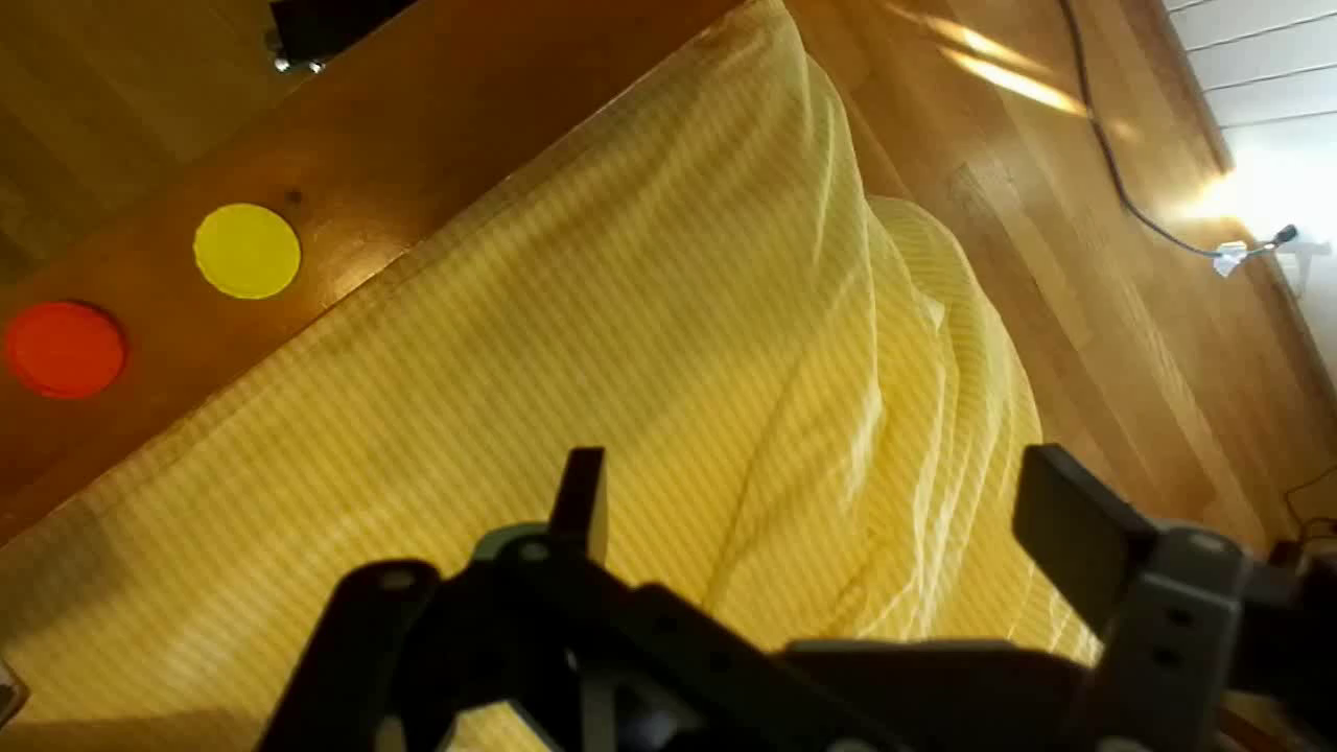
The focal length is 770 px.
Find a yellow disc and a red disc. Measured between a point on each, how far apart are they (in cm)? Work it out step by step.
Yellow disc: pixel (248, 250), depth ≈ 36.0 cm
Red disc: pixel (66, 351), depth ≈ 34.5 cm
Gap in the image plane ≈ 8.8 cm
Depth gap = 36.0 - 34.5 = 1.5 cm
Total distance = √(gap in the image plane² + depth gap²) = √(8.8² + 1.5²) = 8.9 cm
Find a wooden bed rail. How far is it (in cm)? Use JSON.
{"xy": [367, 178], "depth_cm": 36.8}
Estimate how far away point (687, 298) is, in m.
0.415
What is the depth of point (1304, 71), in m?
1.455
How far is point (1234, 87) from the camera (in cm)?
158.8
